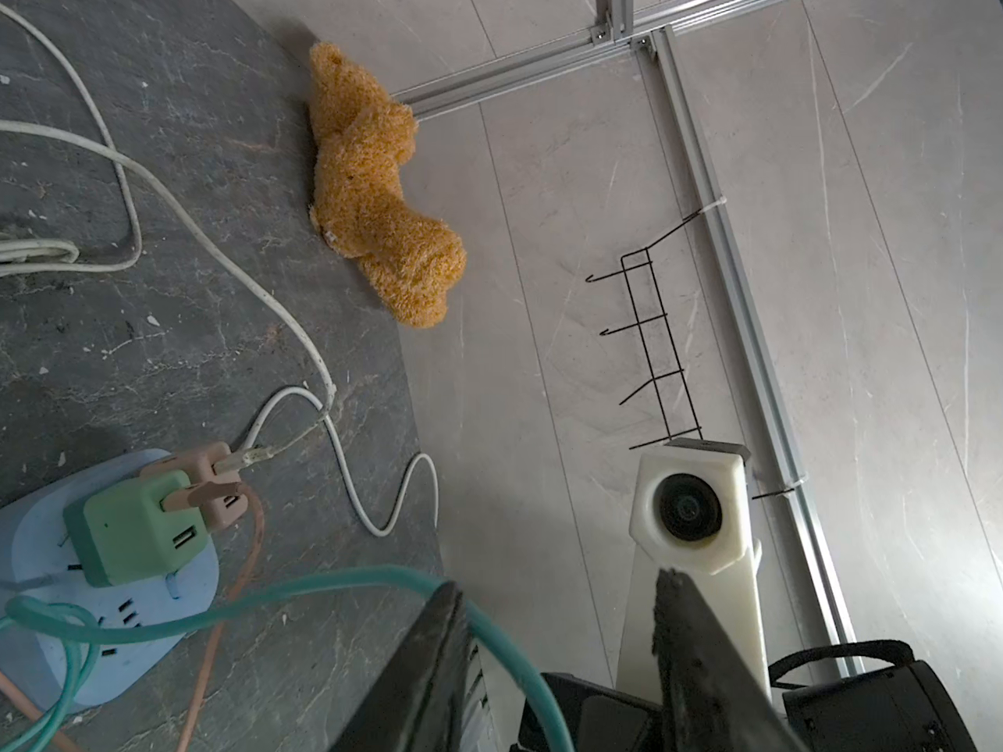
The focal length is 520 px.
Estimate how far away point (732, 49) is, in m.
0.767
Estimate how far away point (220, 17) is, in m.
0.511
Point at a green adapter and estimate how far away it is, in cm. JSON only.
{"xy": [131, 539], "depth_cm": 23.7}
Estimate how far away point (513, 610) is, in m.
0.733
